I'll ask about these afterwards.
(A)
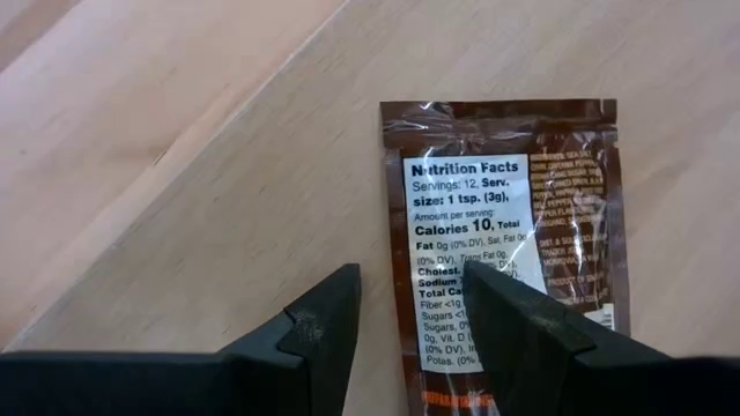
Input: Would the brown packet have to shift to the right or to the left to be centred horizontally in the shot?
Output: left
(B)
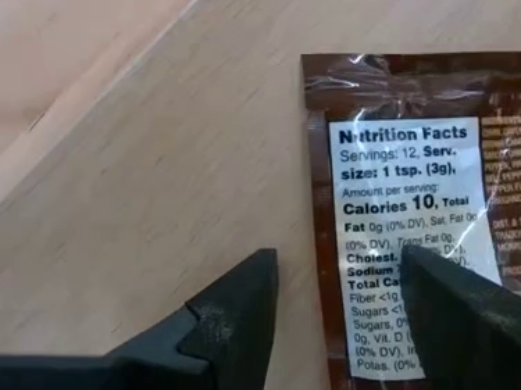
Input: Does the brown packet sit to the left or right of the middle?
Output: right
